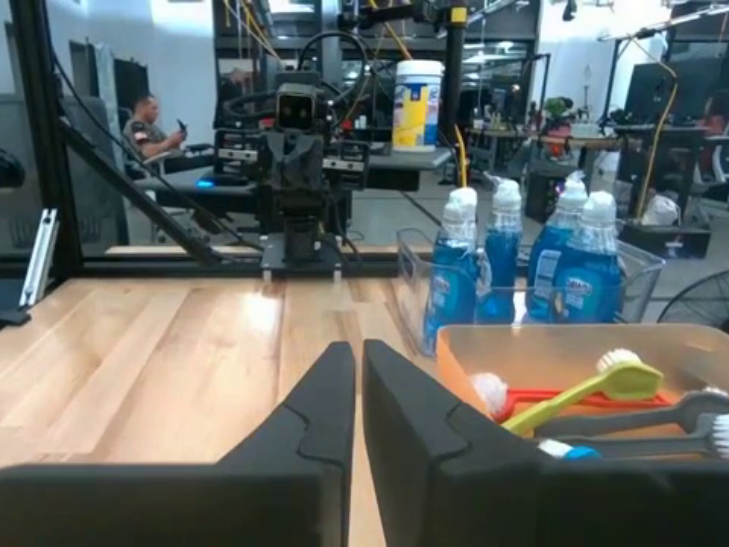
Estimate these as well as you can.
Depth reading at the point at 536,423? Answer: 377mm.
Which is closer to the camera if you compare the point at 403,297 and the point at 410,330? Answer: The point at 410,330.
How far is the point at 494,219 from the point at 536,423? Answer: 275mm.
How far off is the point at 0,69 from whoever took this picture? Answer: 4552mm.
